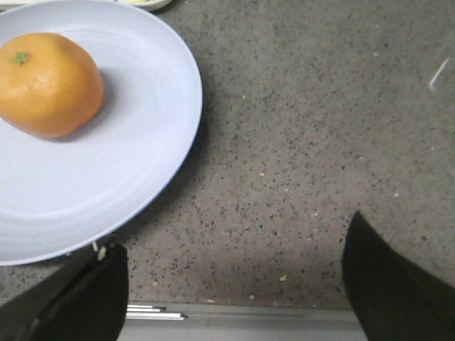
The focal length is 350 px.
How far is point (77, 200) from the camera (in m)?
0.246
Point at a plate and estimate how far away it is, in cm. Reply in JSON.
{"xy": [72, 188], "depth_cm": 25.1}
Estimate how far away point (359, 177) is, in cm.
24.7
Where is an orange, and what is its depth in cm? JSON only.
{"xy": [51, 82], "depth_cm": 22.5}
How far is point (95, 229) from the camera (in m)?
0.218
